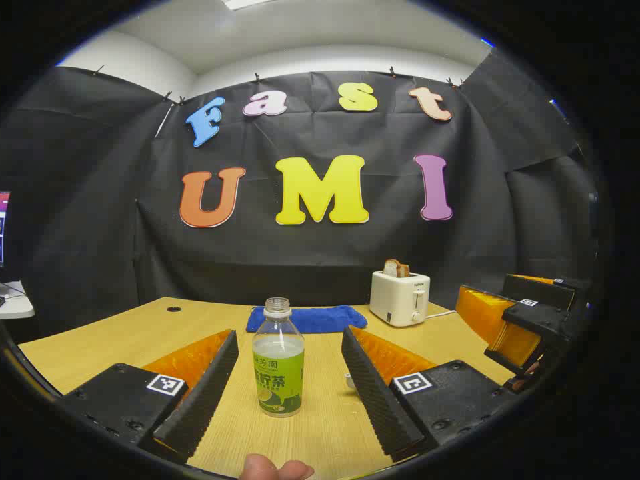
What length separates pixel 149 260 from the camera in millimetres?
676

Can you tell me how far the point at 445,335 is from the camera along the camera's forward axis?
428mm

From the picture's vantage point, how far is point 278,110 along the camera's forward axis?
81.3cm

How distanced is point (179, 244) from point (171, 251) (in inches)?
2.07

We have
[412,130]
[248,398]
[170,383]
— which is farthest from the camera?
[412,130]

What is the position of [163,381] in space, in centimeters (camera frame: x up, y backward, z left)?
(-6.8, -5.1, 6.2)

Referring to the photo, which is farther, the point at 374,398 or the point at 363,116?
the point at 363,116

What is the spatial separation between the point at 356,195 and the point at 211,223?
0.554m

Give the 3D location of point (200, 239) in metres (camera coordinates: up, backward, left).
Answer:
(0.004, -0.715, 0.450)

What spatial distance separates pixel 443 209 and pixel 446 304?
0.428m

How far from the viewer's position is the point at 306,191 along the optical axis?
75.3cm

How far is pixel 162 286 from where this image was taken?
2.253 ft

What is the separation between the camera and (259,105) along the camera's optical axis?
2.690 feet

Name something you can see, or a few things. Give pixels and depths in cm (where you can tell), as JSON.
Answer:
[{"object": "folded blue cloth", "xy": [306, 319], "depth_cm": 54.6}, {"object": "white toaster", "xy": [400, 298], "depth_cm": 51.5}, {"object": "wooden table", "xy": [130, 340], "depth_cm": 27.5}, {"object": "teapot", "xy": [351, 381]}, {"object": "uncapped water bottle", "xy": [277, 360]}]

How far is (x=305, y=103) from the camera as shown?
2.656 feet

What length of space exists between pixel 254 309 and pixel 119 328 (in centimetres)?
43.9

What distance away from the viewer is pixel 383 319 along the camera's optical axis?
0.564 meters

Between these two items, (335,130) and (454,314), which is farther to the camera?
(335,130)
